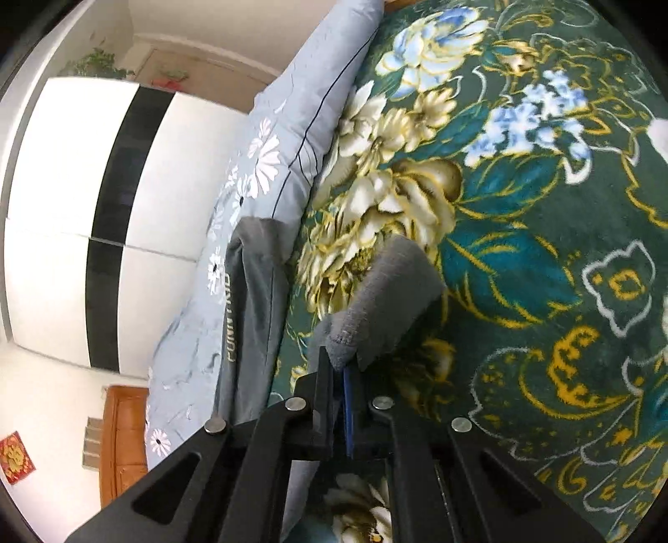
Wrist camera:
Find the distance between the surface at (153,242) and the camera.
145.1 centimetres
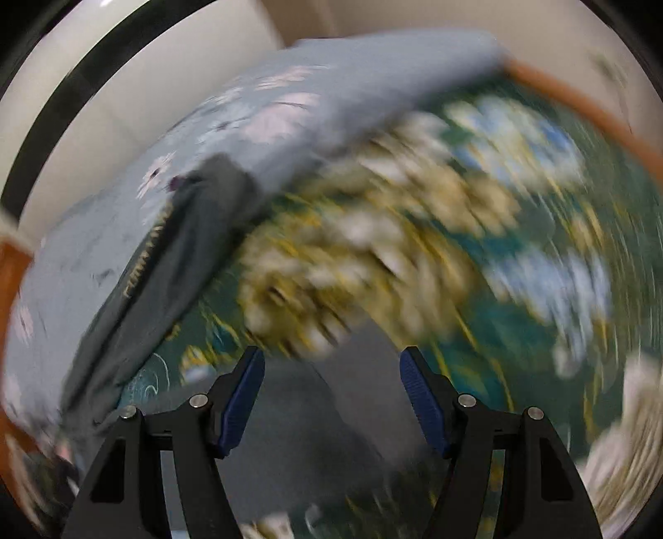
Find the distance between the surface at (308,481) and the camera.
15.8 centimetres
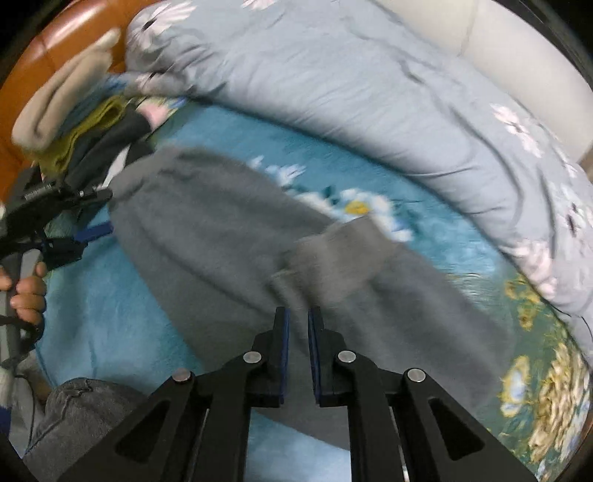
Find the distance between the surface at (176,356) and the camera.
19.0 centimetres
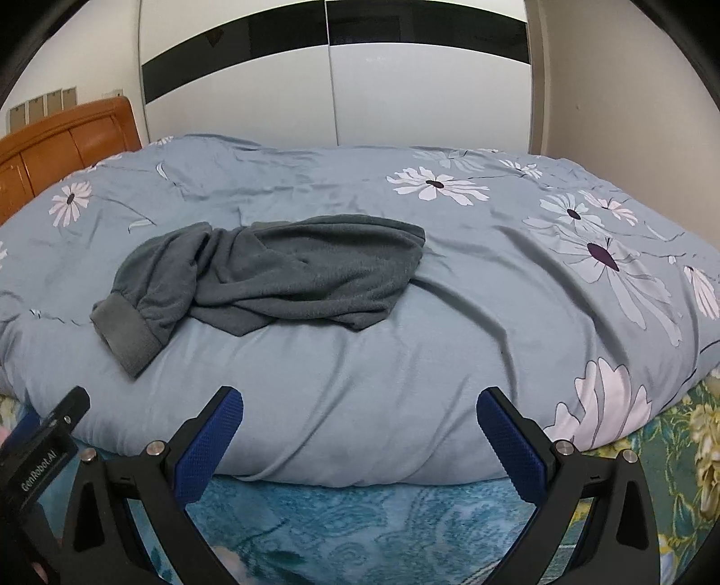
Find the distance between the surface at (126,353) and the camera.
16.3 centimetres
